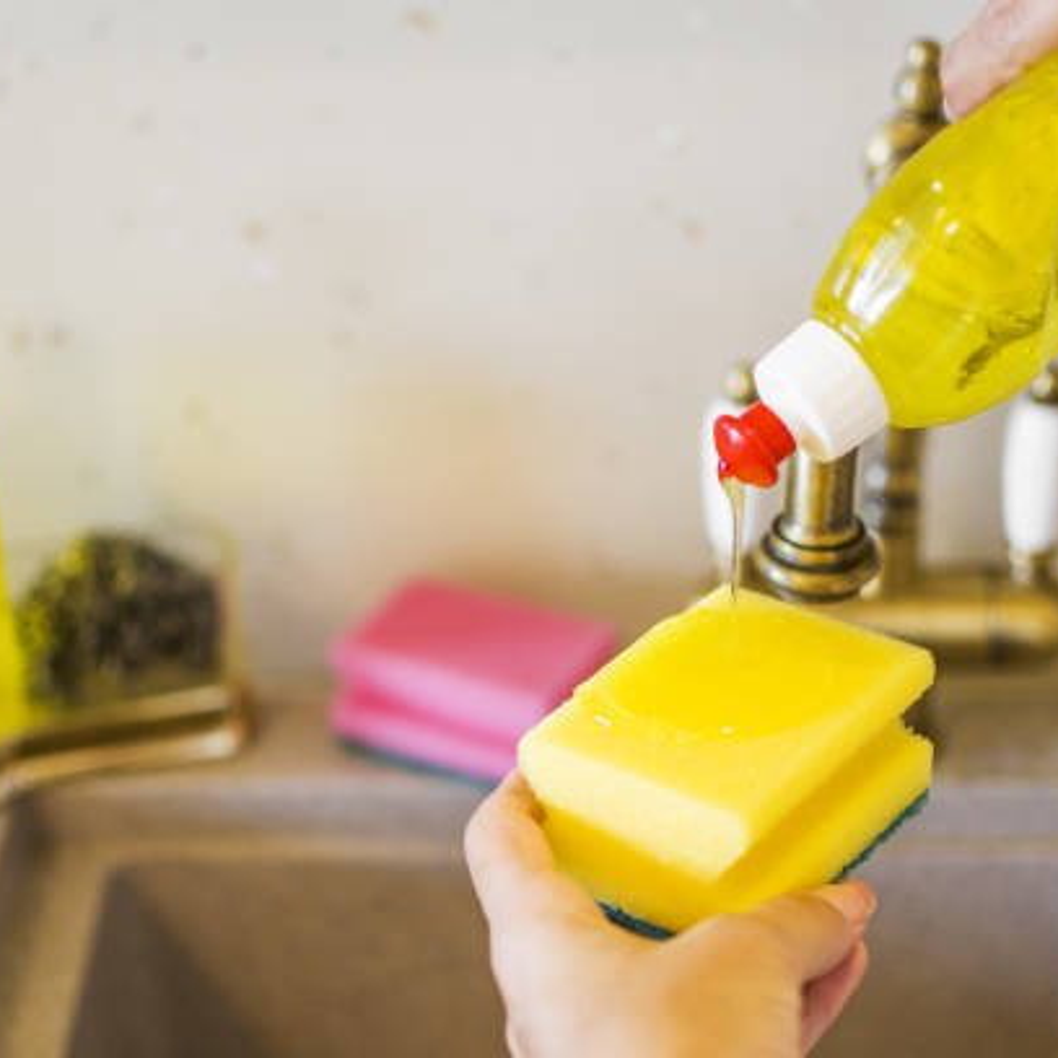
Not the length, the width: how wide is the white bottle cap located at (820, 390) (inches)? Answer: 1.3
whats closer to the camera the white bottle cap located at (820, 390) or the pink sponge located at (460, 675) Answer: white bottle cap
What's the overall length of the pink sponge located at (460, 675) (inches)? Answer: 3.7
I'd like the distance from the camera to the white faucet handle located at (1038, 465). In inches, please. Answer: 34.3
